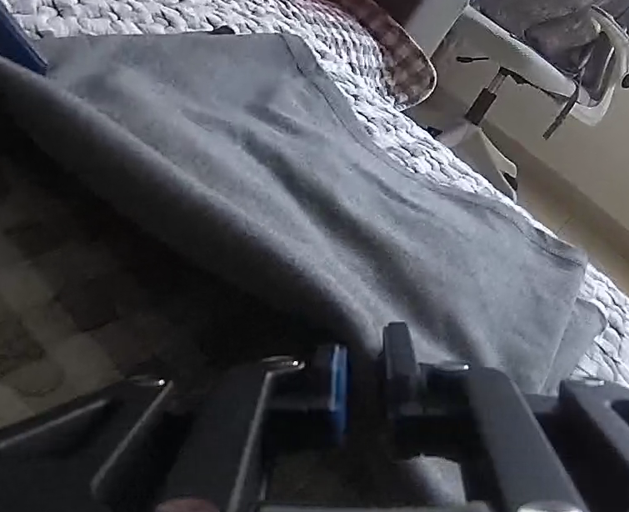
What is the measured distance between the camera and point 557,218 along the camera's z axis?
212.2 cm

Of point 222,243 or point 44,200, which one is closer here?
point 222,243

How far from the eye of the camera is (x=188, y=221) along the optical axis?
16.1 centimetres

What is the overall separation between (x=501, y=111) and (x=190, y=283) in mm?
2359

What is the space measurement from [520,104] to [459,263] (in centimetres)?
222.6

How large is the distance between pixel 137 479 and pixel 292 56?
0.375m

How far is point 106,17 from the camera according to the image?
364 millimetres

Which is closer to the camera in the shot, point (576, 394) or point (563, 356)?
point (576, 394)

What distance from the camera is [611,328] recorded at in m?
0.394

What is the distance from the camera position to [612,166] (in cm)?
221.2

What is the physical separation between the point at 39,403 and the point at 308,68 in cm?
31.3

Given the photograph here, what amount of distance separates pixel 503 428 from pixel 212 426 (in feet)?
0.123

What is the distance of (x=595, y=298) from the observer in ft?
1.368

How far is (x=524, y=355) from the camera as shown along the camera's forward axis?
264 mm

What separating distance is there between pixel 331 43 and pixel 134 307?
0.662 meters

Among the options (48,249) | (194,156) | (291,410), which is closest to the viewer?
(291,410)

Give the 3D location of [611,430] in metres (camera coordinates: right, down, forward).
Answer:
(0.037, 0.023, 0.070)

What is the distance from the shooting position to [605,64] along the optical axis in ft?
5.226

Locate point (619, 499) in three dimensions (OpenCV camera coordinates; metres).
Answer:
(0.034, 0.029, 0.062)

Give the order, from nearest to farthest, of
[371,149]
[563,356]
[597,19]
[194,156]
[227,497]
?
[227,497] < [194,156] < [563,356] < [371,149] < [597,19]

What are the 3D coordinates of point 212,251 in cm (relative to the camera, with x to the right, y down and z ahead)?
(-2.6, -0.1, 15.9)

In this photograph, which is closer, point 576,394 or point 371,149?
point 576,394

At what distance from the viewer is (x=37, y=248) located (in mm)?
199
